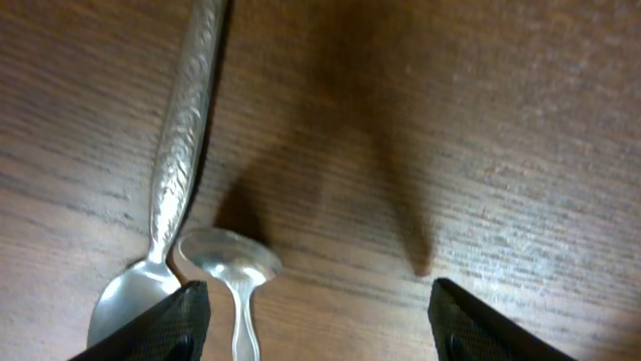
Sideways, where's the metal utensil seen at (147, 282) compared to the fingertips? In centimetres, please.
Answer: 5.4 centimeters left
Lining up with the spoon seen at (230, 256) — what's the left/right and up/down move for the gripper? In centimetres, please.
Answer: 2.6 centimeters left, then 1.0 centimeters up
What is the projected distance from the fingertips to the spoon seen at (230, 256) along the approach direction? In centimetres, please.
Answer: About 0.6 centimeters
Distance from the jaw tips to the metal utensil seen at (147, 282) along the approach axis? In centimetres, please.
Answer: About 0.7 centimeters
